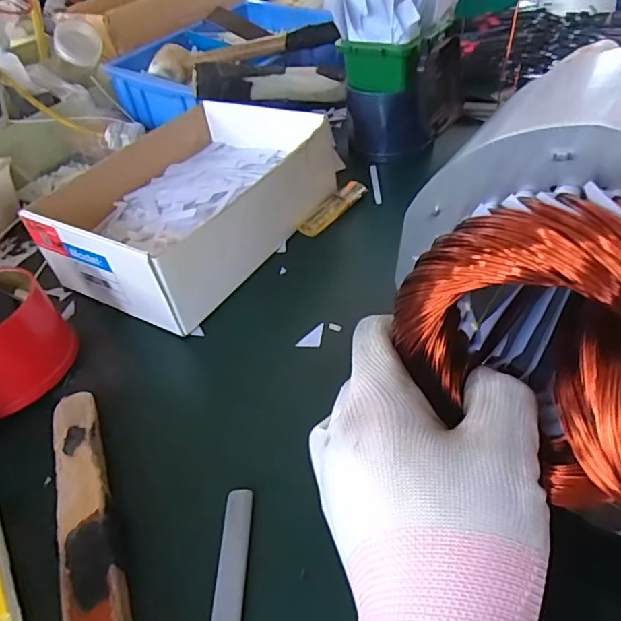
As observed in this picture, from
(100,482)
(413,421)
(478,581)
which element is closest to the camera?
(478,581)

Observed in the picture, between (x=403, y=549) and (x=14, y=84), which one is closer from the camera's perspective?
(x=403, y=549)

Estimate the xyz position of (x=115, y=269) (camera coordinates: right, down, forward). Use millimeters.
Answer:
(-151, -32, 392)

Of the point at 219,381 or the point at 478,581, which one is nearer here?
the point at 478,581

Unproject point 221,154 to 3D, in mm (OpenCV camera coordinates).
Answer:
(-97, -170, 552)

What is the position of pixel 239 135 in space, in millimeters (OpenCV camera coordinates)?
(-78, -192, 556)

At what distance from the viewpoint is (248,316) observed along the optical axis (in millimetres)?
411

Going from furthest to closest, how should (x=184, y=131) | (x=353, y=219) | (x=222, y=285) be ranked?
(x=184, y=131) → (x=353, y=219) → (x=222, y=285)

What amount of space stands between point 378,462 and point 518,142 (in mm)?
116

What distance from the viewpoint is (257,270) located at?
0.454 m

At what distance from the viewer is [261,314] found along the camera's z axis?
0.410 meters

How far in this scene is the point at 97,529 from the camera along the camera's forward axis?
27.0cm

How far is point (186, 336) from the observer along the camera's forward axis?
0.403m

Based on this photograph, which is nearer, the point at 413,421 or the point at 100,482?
the point at 413,421

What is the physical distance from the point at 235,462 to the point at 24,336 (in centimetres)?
18.8

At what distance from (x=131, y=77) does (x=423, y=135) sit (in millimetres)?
376

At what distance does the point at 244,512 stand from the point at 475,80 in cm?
62.6

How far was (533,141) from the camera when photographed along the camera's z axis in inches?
6.31

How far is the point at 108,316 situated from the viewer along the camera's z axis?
0.437 m

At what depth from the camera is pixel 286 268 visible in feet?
1.471

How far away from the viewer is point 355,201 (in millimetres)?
503

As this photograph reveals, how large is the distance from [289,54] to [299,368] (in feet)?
1.500

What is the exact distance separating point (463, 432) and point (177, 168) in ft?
1.472
